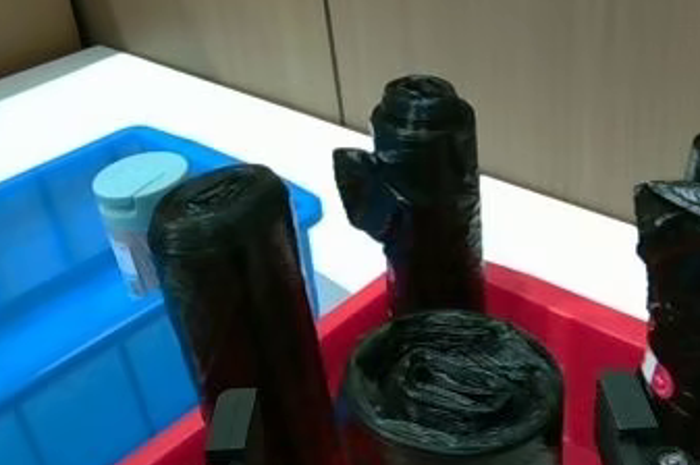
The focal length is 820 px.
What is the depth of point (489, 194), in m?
0.557
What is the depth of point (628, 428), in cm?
15.0
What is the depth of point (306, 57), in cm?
66.4
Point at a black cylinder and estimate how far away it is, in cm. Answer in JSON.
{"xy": [451, 395], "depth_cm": 16.5}
